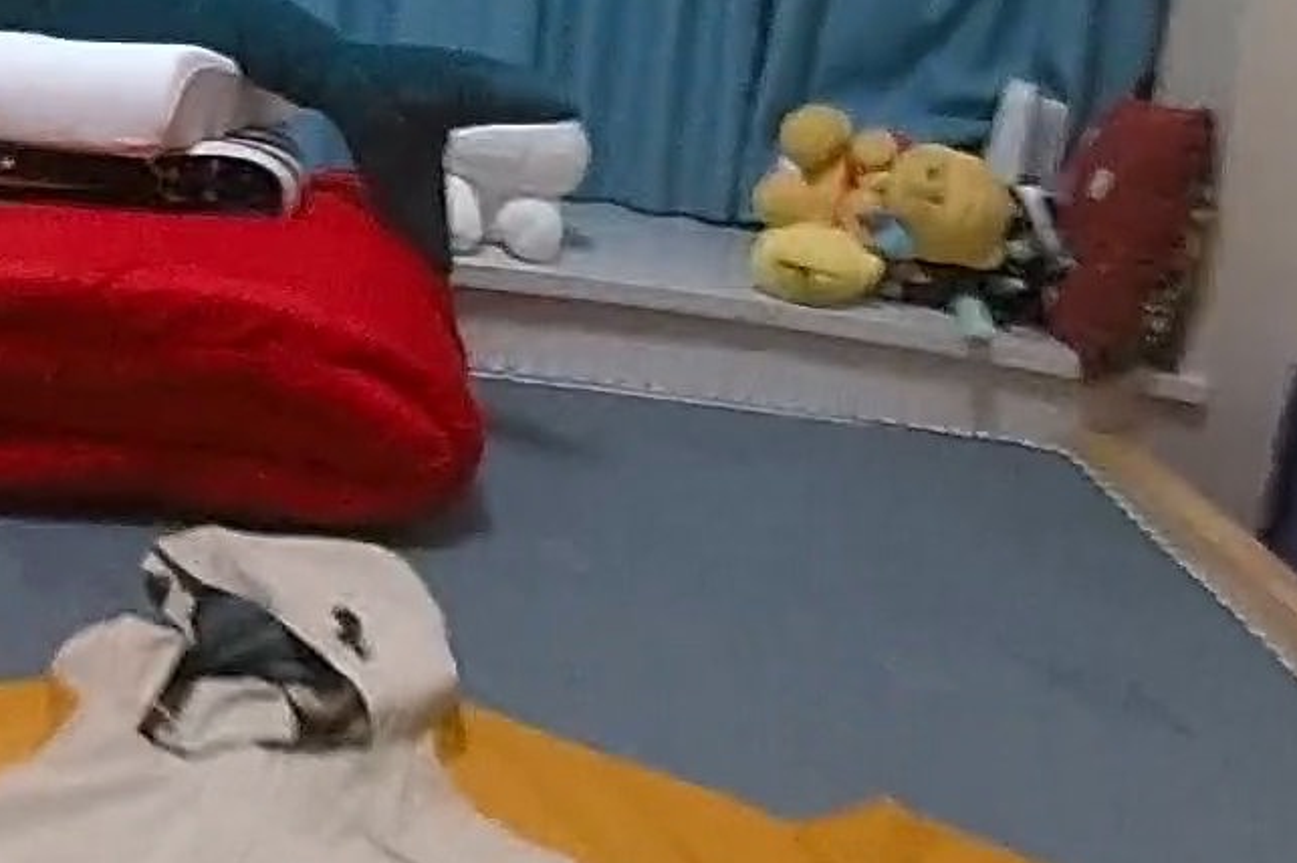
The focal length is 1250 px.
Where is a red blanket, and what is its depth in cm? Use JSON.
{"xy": [21, 351], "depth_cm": 95.9}
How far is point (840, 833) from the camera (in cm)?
70.1
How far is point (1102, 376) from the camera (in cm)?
151.8
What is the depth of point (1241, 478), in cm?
150.2
